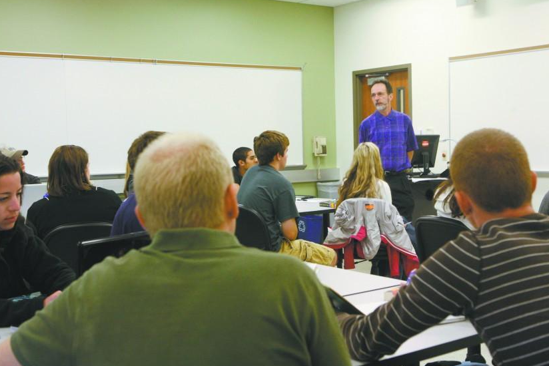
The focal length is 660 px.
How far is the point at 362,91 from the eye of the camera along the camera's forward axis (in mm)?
8254

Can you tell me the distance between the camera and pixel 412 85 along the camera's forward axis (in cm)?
752

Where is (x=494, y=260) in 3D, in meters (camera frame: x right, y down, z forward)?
(0.44, 0.15, 1.31)

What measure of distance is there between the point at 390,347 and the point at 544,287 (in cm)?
36

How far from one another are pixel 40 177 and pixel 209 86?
6.96ft

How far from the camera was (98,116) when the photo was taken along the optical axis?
266 inches

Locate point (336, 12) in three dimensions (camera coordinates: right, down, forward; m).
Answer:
(0.78, -2.17, 8.36)

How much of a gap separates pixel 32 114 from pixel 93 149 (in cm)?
68

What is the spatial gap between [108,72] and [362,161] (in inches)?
137

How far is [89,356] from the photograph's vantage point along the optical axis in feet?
3.53

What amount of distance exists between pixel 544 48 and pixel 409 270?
319 cm

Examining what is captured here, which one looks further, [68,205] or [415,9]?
[415,9]

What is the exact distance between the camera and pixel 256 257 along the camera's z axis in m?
1.07

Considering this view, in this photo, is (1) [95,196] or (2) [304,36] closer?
(1) [95,196]

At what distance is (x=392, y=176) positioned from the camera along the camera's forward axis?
6.04 metres

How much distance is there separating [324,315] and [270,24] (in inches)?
279

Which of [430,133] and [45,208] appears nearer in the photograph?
[45,208]

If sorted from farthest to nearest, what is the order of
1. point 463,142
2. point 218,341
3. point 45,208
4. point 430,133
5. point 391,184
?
point 430,133 → point 391,184 → point 45,208 → point 463,142 → point 218,341

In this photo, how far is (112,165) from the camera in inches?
271

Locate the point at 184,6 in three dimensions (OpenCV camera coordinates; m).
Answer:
(-0.99, -1.95, 7.26)

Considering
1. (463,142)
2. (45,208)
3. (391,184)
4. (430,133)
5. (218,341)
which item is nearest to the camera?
(218,341)

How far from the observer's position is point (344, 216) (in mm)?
4272

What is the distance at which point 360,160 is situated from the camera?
441 centimetres
